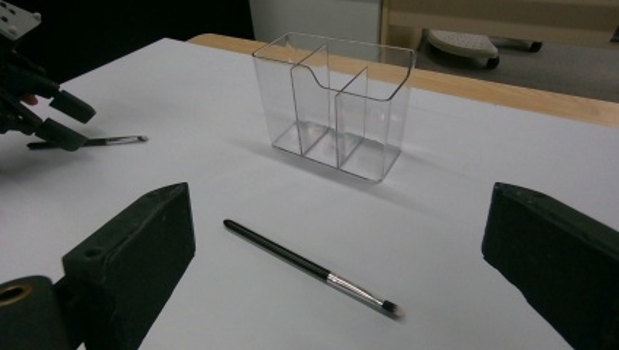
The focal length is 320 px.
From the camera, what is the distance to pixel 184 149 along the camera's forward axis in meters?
0.352

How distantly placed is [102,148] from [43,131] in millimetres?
58

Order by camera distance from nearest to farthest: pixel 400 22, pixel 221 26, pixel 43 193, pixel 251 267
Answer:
pixel 251 267, pixel 43 193, pixel 400 22, pixel 221 26

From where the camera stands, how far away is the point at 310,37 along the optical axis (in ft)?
0.970

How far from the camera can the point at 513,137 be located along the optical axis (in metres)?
0.318

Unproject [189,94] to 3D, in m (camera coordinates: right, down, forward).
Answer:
(-0.170, -0.114, 0.448)

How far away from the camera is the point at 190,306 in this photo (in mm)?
217

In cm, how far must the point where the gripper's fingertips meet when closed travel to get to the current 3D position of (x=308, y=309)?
12.7

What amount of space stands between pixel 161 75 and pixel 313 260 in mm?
425

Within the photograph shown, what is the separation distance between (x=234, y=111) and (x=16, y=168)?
24.7 cm

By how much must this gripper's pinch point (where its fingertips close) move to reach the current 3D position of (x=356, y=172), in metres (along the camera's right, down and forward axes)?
(0.036, -0.008, 0.182)

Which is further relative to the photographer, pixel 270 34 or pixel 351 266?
pixel 270 34

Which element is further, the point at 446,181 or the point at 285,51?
the point at 285,51

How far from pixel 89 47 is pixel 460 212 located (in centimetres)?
144.1

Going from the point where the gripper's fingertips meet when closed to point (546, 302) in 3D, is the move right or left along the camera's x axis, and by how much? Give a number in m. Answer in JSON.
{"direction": "right", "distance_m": 0.047}

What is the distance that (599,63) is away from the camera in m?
1.586

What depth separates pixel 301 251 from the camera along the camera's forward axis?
24.2 cm

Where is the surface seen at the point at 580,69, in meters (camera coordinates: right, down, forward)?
(1.345, -0.523, 1.561)

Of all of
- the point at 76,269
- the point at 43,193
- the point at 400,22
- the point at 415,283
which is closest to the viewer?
the point at 76,269

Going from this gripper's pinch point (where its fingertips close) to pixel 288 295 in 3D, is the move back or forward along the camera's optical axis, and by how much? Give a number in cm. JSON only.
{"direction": "forward", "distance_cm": 10.5}

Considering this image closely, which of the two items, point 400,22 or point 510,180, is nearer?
point 510,180

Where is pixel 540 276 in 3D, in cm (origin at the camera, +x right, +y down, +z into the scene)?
(5.5, 2.4, 7.4)

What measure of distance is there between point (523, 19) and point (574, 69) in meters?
0.686

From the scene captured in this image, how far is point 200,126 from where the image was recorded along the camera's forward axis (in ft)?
1.259

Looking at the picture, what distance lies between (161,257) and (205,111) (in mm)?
368

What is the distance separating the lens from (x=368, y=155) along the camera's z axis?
0.272 metres

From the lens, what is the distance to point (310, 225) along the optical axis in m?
0.260
